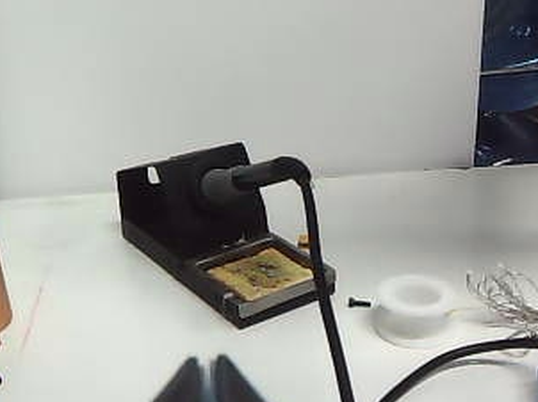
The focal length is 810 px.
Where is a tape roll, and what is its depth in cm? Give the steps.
Pixel: (414, 301)
Opposite edges: (376, 302), (447, 317)
Apparent size = sqrt((447 - 376)^2 + (317 - 302)^2) = 73 px
True size ≈ 4.1 cm
Depth = focal length * true size / apparent size = 810 * 4.1 / 73 = 45.5 cm
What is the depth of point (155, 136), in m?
0.70
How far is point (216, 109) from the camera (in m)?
0.70
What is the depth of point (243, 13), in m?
0.67
